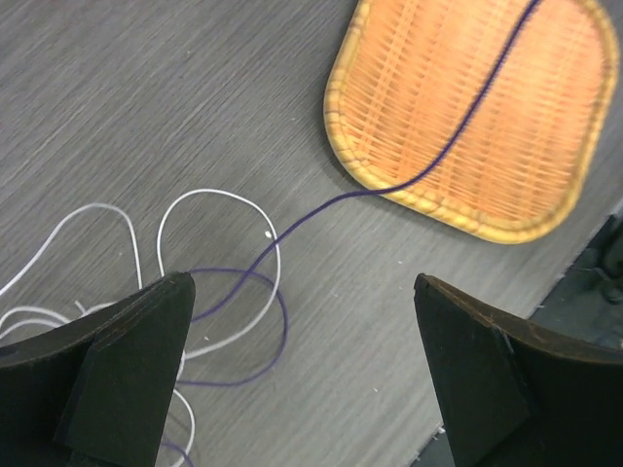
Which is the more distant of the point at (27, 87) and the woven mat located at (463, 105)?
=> The woven mat located at (463, 105).
